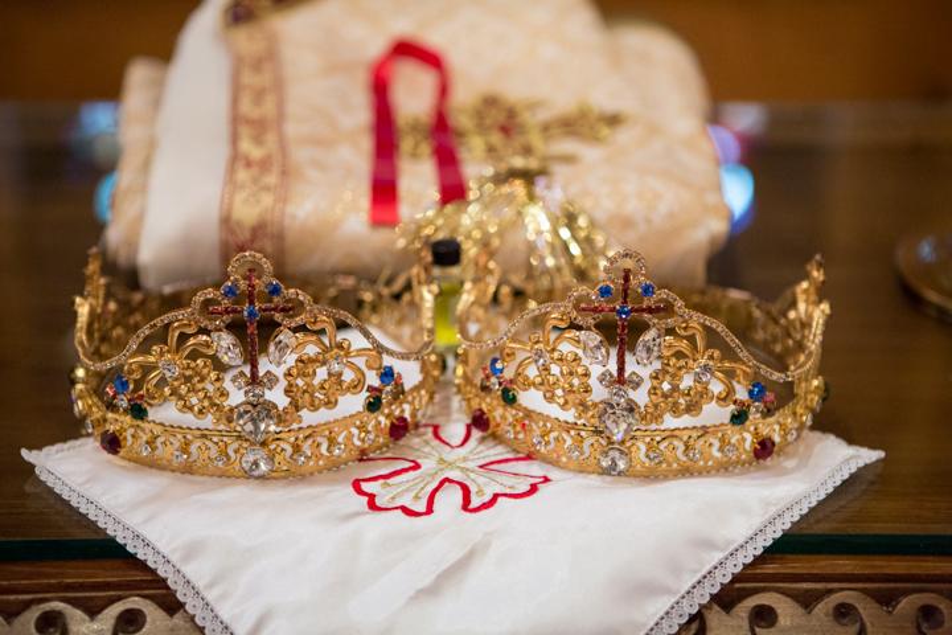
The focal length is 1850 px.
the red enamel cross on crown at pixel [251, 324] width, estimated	4 cm
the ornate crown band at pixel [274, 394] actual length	18 cm
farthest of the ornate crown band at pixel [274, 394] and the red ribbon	The red ribbon
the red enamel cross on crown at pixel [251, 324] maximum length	6 cm
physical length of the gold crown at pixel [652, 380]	18 cm
